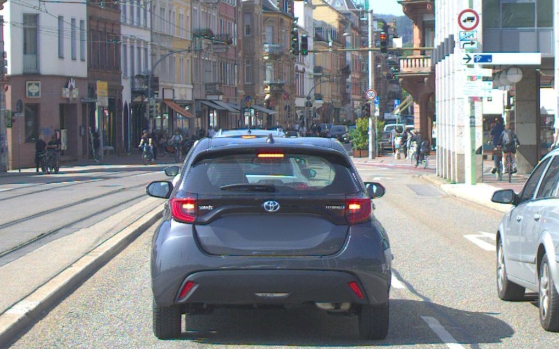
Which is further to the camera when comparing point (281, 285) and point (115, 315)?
point (115, 315)

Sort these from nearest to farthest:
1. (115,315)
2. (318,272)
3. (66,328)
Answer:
1. (318,272)
2. (66,328)
3. (115,315)

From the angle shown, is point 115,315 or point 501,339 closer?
point 501,339

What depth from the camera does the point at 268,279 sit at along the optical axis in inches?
519

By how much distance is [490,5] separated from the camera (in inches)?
2110

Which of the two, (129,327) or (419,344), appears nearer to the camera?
(419,344)

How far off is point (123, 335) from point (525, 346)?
301 centimetres

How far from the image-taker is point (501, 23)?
177 ft

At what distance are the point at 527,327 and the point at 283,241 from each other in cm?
279

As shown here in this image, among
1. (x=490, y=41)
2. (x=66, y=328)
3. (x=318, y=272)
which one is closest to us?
(x=318, y=272)

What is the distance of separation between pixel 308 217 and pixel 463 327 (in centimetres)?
220

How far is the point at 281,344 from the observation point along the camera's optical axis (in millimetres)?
13563

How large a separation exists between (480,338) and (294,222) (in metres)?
1.77

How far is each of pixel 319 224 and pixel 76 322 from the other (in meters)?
2.65

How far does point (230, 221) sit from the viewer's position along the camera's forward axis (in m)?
13.2

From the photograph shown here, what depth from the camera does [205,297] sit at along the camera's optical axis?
13142 mm

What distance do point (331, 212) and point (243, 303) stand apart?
89 cm

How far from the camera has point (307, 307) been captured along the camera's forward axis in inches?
532

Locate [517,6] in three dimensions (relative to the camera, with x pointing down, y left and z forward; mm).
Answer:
(-4778, -6810, 53886)

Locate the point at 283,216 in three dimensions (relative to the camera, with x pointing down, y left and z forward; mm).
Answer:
(295, -26, 13217)

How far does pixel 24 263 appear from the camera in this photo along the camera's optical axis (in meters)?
20.7

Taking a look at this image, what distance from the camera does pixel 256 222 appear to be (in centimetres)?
1326

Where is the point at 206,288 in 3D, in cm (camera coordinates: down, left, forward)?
(80, 52, 1322)
